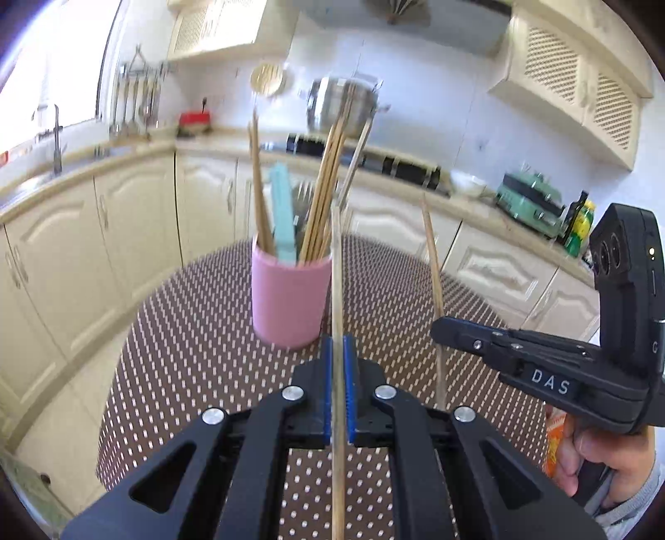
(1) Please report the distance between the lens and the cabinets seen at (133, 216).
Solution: about 31.6 inches
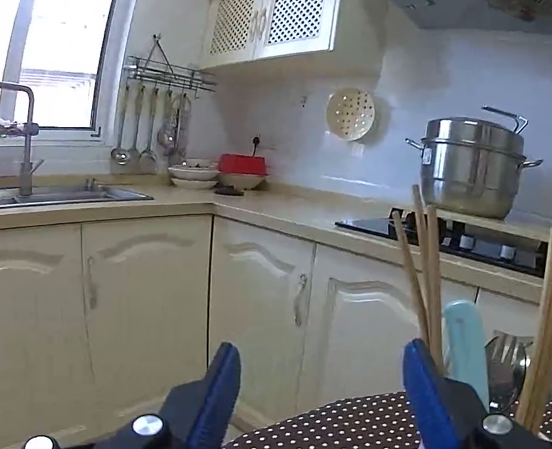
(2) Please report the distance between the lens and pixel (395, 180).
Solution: about 53.5 inches
